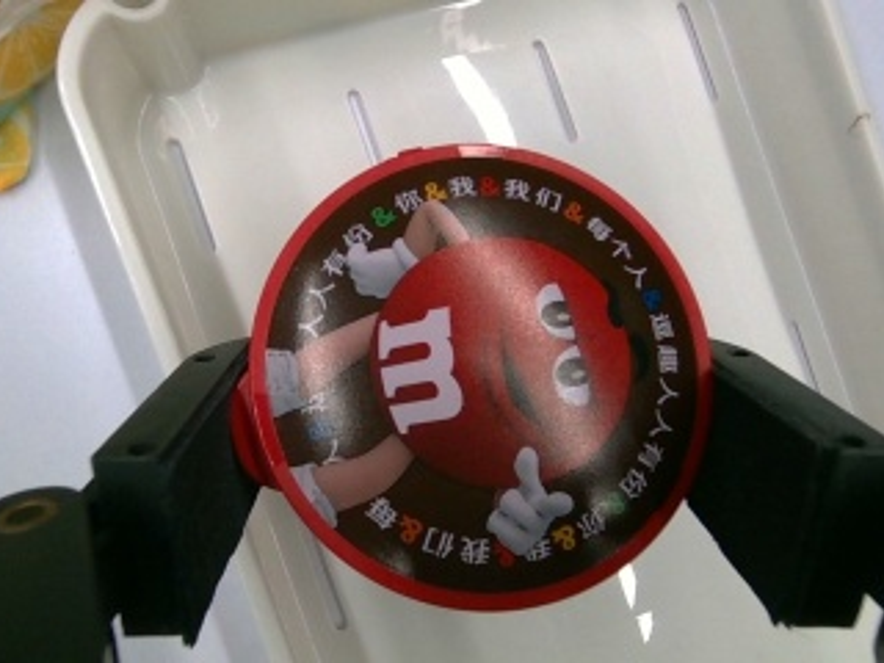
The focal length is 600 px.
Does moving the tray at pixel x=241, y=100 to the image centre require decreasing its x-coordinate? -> No.
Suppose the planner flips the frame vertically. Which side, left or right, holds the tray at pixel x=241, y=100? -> Left.
